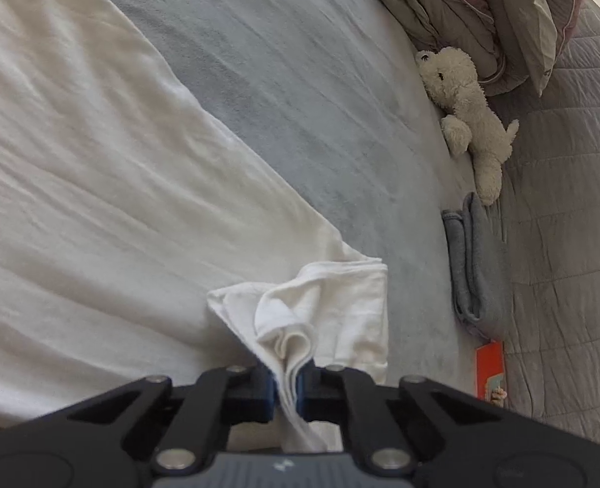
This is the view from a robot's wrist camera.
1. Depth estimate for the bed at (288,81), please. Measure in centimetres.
approximately 26.0 centimetres
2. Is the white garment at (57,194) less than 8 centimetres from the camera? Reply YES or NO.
NO
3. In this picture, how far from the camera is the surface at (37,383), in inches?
approximately 3.6 inches
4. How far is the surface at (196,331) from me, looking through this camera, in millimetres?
approximately 145 millimetres
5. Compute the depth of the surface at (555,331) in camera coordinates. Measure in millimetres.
approximately 615 millimetres
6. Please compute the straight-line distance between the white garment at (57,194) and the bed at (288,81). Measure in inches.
approximately 7.9 inches
